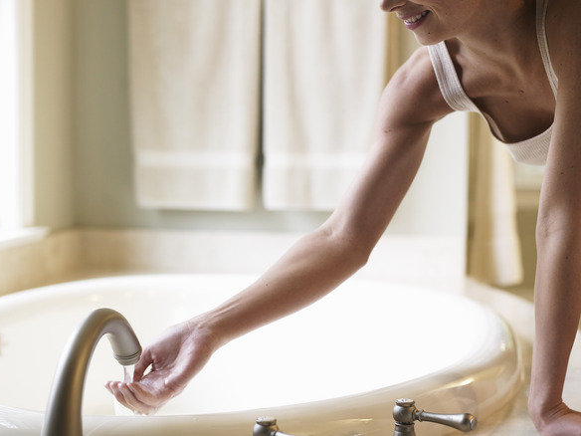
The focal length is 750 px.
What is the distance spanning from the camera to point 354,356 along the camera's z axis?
191 centimetres

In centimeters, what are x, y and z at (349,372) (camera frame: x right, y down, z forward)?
(15, 39, 189)

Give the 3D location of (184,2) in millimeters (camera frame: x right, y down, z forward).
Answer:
(-335, -681, 2374)

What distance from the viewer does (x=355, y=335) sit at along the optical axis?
196 cm

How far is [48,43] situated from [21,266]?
706 mm

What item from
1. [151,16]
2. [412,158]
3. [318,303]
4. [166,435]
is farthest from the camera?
[151,16]

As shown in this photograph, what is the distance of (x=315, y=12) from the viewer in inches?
90.6

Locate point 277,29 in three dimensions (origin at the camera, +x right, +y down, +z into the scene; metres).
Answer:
(-0.04, -0.58, 2.33)

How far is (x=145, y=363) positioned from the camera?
1.11 meters

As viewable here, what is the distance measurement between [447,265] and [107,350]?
3.54ft

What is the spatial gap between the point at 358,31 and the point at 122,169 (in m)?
0.91

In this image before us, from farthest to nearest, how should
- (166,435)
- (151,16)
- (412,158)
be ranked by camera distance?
1. (151,16)
2. (412,158)
3. (166,435)

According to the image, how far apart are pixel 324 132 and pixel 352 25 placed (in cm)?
33

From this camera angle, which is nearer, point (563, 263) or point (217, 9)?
point (563, 263)

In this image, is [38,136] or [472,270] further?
[472,270]

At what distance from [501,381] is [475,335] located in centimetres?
24

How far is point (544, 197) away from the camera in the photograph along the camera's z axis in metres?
0.93

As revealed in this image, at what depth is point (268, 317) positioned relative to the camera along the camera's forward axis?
1.18 m

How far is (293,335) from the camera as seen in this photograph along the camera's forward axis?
199cm

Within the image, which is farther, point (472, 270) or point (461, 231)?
point (472, 270)

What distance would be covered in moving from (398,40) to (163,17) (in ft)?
2.45

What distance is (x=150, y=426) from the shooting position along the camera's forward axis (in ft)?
2.83

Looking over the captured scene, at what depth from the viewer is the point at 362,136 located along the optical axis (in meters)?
2.33
